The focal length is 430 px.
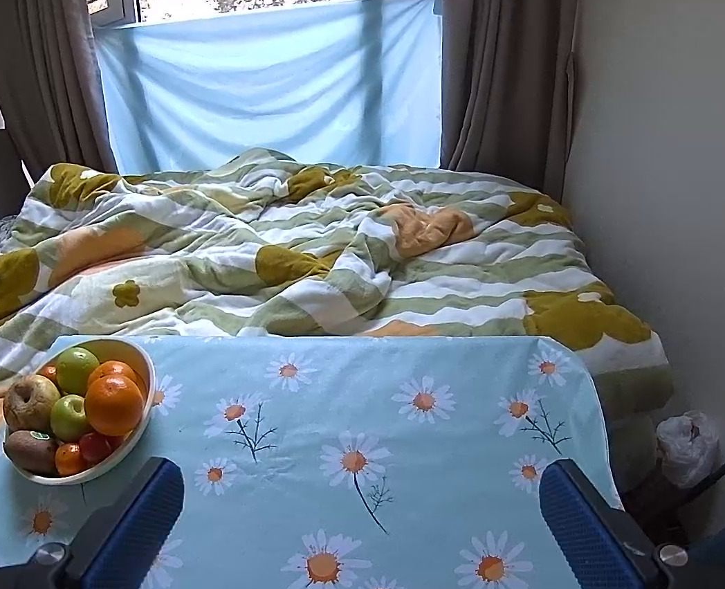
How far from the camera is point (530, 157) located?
4.623ft

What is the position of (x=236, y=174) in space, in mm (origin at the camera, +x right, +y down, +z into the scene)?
(-398, -393, 1288)

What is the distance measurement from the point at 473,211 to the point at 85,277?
0.971m

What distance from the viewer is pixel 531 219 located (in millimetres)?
1079

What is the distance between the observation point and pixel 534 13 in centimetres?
108.5

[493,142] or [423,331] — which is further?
[493,142]

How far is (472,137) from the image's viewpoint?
1.382 m

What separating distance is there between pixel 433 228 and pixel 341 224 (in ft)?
0.757

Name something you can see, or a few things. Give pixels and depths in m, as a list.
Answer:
- small table (392, 527): 0.310 m
- brownish apple (30, 401): 0.329 m
- kiwi (32, 450): 0.298 m
- white bowl (133, 437): 0.337 m

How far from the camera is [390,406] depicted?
0.412 meters

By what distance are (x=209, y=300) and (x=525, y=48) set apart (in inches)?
48.97

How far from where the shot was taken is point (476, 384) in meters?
0.431

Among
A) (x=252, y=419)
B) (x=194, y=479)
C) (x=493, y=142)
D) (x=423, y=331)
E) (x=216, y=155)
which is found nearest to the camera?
(x=194, y=479)

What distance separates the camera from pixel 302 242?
101.5cm

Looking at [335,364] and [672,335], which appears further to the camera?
[672,335]

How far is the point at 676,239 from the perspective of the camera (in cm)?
75.3

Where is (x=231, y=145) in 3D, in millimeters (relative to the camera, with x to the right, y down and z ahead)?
(-509, -598, 1551)

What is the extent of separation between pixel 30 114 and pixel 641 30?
1997 mm
